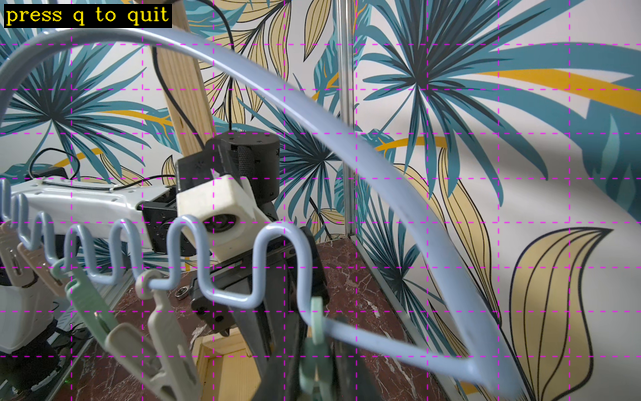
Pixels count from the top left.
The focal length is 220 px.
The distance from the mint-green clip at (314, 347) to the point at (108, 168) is 81.0 centimeters.
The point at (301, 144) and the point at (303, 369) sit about 67.9 centimeters from each other.
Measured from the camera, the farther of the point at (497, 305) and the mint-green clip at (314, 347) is the point at (497, 305).
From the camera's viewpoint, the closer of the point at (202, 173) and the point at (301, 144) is the point at (202, 173).
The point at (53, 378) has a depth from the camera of 46.2 centimeters.
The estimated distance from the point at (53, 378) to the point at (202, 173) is 68.2 centimeters.
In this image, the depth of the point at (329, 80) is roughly 66.1 centimeters.
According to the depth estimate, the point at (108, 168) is 62.9 centimeters from the camera.
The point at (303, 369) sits 6.6 centimeters from the camera.
